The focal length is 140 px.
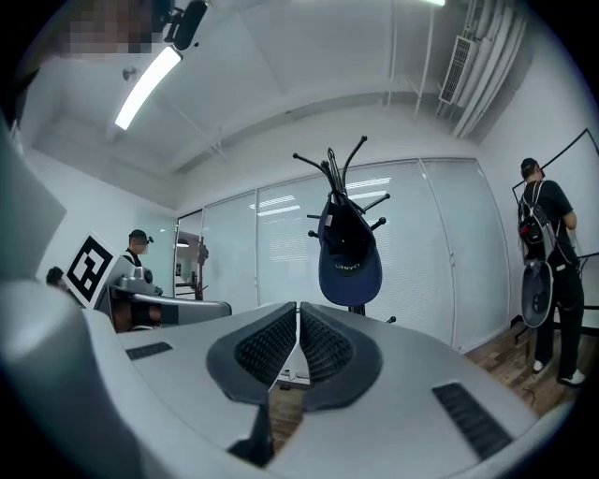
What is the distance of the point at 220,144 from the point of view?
215.9 centimetres

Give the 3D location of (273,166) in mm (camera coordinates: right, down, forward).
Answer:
(-378, -1015, 1947)

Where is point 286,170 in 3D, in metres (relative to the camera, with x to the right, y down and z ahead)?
(-0.175, -0.892, 1.863)

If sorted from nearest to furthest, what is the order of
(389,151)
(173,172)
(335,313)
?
(335,313) < (389,151) < (173,172)

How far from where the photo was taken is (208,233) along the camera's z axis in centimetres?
207.8

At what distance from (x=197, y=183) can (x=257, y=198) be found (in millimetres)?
1663

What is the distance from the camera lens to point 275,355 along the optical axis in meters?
0.075

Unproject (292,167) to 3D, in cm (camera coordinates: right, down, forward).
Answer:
(-9.6, -92.5, 184.5)

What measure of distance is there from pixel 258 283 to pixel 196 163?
2.891m

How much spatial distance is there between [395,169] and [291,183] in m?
1.322

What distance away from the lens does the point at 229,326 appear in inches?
2.39

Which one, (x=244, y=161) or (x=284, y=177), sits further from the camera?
(x=244, y=161)

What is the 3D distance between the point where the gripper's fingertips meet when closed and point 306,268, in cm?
144.8

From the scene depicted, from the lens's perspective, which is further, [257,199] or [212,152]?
[212,152]

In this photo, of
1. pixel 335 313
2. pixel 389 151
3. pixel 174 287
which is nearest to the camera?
pixel 335 313

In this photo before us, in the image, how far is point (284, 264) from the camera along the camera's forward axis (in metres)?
1.597

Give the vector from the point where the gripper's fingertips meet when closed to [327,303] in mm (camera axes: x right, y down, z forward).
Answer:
(294, 662, 1261)

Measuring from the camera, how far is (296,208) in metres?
1.705

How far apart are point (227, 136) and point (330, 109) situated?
1834mm

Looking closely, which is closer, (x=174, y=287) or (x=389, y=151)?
(x=389, y=151)

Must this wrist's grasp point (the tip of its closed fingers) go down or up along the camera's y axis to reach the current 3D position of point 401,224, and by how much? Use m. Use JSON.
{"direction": "up", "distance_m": 0.156}

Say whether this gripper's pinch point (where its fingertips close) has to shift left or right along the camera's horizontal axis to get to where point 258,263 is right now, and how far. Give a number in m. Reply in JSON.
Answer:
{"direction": "left", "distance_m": 0.496}

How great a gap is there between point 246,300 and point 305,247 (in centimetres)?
101.9

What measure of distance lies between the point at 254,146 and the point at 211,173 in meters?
1.009

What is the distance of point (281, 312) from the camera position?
9.0 centimetres

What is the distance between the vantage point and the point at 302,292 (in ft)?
4.820

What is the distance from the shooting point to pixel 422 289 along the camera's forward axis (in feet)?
3.612
